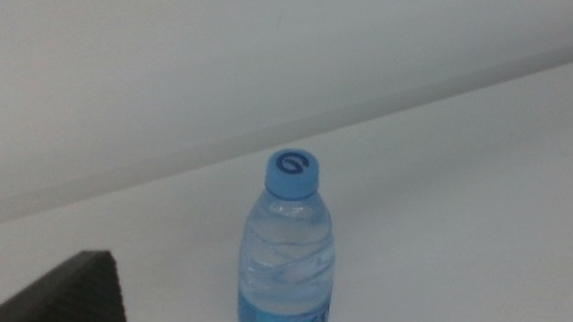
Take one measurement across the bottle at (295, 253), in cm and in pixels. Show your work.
Physical span: about 6.1 cm
Endpoints: (240, 253), (334, 253)
Span in pixels = 334 - 240 = 94 px
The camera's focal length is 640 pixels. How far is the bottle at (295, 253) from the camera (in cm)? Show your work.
Distance = focal length * physical span / span in pixels = 640 * 6.1 / 94 = 41.5 cm
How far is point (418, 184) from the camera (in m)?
0.608
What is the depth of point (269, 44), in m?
0.627
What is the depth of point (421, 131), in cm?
67.1
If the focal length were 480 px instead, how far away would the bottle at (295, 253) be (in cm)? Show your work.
Distance = focal length * physical span / span in pixels = 480 * 6.1 / 94 = 31.1 cm
